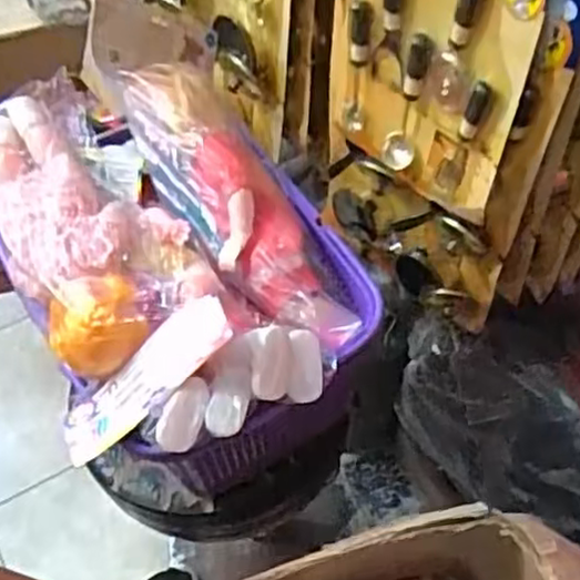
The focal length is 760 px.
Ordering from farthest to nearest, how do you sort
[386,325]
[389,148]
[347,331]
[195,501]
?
[386,325]
[195,501]
[389,148]
[347,331]

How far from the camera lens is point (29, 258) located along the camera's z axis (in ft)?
2.434

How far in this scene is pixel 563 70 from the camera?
638 millimetres

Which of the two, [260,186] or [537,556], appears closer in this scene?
[537,556]

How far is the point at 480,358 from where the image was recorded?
1070 millimetres

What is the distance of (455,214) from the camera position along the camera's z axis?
2.598 ft

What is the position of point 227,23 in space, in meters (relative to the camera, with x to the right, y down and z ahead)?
(-0.069, -0.312, 0.966)

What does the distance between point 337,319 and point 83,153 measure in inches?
13.16

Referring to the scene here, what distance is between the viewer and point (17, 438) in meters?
1.793

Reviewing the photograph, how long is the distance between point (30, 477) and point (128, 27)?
1.172 meters

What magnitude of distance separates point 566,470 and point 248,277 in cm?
54.1

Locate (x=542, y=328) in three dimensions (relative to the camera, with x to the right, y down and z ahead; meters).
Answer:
(0.414, 0.063, 1.200)

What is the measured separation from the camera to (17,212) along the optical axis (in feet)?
2.556

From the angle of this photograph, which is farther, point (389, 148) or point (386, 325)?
point (386, 325)

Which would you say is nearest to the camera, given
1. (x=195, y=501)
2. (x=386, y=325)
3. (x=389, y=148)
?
(x=389, y=148)

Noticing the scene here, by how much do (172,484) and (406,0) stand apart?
1.901 feet

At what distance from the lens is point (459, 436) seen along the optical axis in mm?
1104

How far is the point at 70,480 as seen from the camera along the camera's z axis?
1723 mm

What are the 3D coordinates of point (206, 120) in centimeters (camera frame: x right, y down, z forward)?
(-8.1, -16.8, 81.2)

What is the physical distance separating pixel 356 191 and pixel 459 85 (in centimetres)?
28.3

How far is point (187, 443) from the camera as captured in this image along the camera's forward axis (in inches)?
25.67

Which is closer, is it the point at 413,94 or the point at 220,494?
the point at 413,94

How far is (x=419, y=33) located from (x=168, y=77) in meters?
0.285
